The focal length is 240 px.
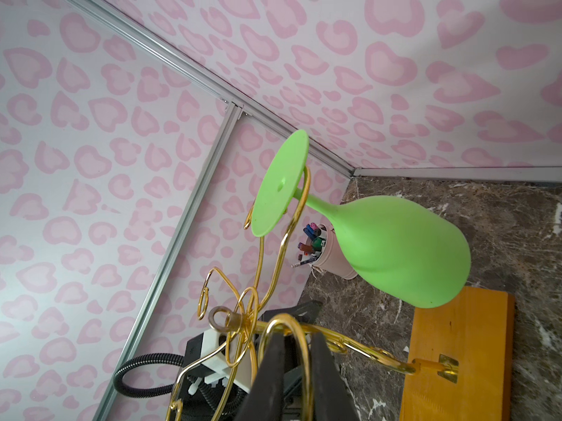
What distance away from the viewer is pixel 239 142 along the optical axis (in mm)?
674

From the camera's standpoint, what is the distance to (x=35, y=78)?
0.535 meters

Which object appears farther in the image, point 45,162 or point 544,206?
point 45,162

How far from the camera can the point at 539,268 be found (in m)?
0.274

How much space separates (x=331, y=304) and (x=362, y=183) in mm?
320

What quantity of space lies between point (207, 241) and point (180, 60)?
436mm

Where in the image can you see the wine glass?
[398,248]

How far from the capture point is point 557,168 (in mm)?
298

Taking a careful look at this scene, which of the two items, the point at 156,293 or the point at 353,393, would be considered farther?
the point at 156,293

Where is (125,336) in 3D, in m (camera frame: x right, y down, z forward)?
(-0.421, 0.322, 0.669)

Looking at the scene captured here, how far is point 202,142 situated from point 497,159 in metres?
0.635

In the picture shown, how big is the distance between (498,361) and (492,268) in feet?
0.375

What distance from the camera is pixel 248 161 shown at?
69.1 cm

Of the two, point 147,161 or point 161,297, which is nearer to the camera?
point 147,161

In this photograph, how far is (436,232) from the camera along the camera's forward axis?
0.174m

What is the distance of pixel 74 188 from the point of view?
58.7 cm

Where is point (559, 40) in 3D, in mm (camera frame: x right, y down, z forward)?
(235, -134, 185)

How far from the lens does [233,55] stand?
19.02 inches
